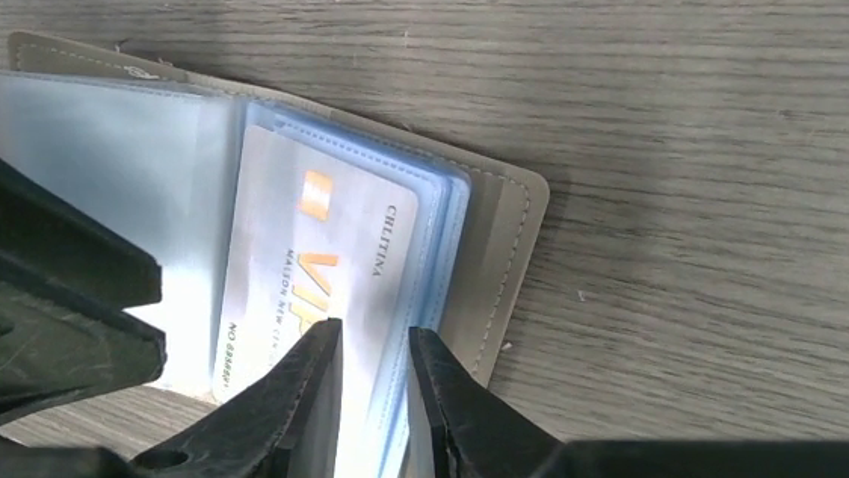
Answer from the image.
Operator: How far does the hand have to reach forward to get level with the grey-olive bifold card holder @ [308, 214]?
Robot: roughly 3.0 centimeters
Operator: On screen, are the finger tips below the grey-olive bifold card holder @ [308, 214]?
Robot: yes
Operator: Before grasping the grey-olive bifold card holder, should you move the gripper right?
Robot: no
